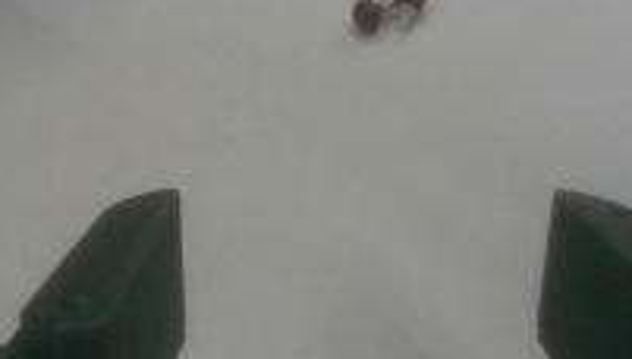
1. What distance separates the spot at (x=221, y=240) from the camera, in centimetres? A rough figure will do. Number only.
20
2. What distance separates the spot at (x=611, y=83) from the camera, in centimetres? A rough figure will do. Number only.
21
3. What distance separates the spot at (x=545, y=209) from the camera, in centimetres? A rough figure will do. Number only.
19
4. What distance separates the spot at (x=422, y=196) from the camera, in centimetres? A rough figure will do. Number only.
20
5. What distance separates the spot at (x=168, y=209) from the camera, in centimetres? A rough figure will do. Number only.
9
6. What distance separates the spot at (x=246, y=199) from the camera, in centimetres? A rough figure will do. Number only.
21
